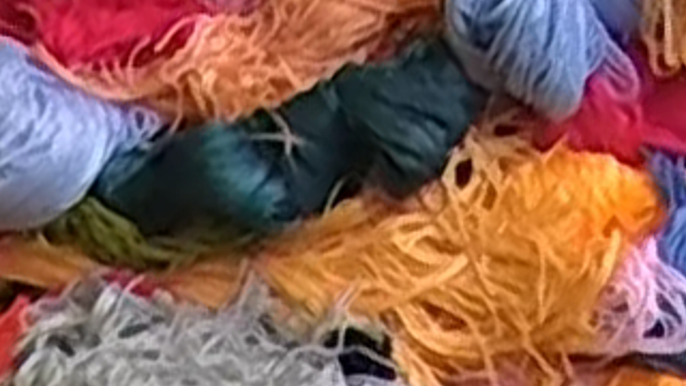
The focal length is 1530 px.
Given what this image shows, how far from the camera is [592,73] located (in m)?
0.78

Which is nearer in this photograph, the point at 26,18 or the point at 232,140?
the point at 232,140

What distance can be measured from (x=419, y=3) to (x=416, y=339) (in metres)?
0.19

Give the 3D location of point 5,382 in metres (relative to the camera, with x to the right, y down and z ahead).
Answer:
(-0.156, 0.088, 0.718)

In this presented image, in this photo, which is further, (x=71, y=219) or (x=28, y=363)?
(x=71, y=219)

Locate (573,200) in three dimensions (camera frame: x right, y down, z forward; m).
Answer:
(0.118, 0.004, 0.779)

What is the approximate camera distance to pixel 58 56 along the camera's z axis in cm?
82.4

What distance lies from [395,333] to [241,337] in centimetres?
7.6

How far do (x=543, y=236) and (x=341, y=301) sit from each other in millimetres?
106

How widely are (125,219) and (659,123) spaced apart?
11.05 inches

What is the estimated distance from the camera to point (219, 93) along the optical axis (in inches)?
32.08

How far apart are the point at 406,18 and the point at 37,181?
21.8cm

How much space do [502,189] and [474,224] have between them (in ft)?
0.09

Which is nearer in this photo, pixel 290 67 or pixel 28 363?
pixel 28 363

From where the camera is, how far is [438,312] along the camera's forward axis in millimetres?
769

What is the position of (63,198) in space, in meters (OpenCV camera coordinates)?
(-0.145, 0.003, 0.803)

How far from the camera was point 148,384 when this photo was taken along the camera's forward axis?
2.230 feet

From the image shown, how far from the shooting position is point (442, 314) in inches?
30.20

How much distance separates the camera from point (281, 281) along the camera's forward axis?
2.543 feet

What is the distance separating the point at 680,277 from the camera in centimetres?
73.3

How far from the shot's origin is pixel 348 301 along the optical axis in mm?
767
